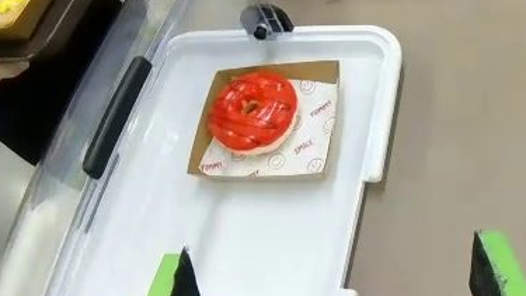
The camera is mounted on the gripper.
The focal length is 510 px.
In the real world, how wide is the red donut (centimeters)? 8.7
